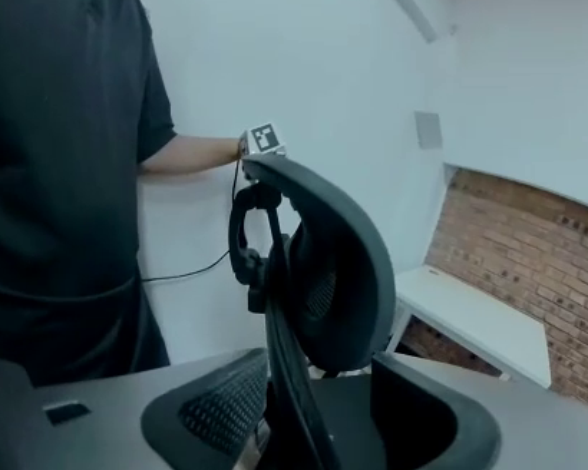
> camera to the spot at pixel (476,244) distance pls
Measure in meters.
Roughly 1.046 meters.
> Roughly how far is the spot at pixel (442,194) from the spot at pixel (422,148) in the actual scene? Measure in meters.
Roughly 0.331 meters.
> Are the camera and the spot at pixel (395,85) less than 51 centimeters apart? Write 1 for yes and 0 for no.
0
